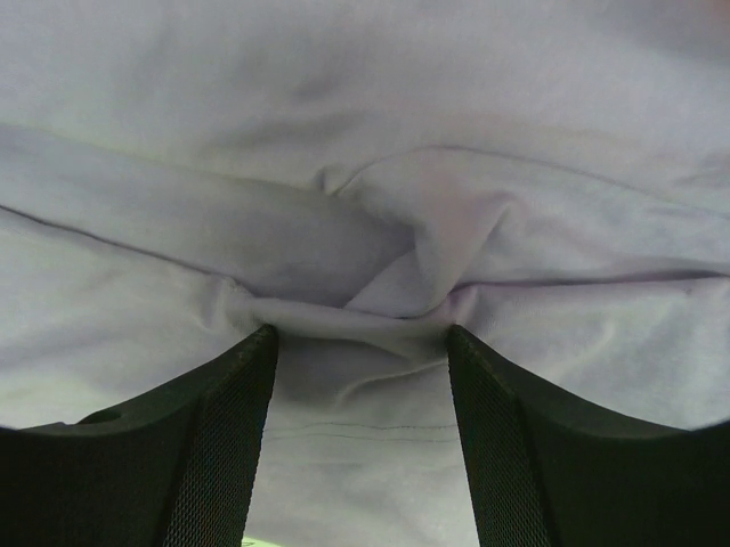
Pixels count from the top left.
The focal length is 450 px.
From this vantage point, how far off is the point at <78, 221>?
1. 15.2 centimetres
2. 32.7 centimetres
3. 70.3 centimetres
1. 15.2 centimetres

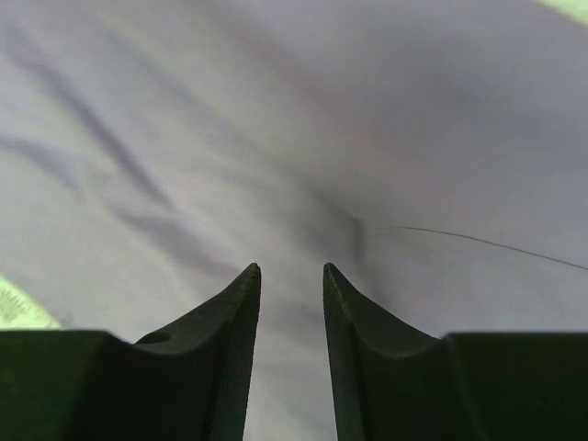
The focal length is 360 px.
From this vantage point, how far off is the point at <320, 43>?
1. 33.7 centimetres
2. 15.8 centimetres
2. 15.8 centimetres

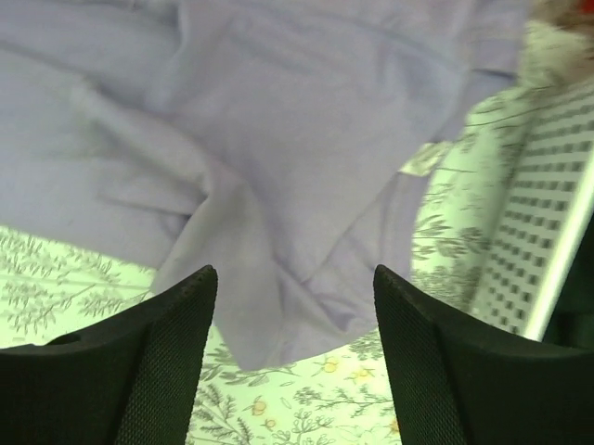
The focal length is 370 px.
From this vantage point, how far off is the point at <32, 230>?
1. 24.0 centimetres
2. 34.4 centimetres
1. 24.0 centimetres

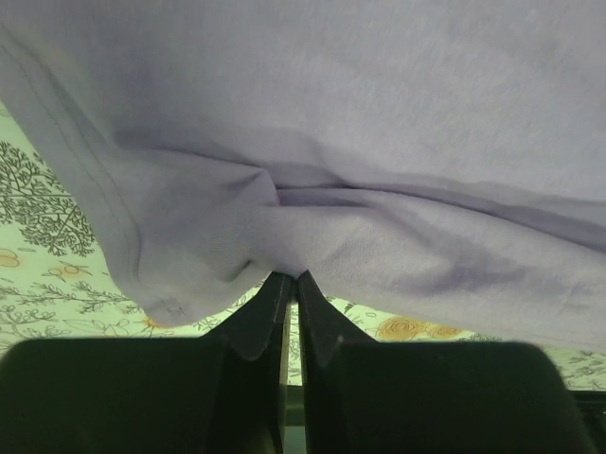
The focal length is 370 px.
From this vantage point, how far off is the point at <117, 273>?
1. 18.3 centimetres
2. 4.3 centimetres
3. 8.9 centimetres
1. 18.3 centimetres

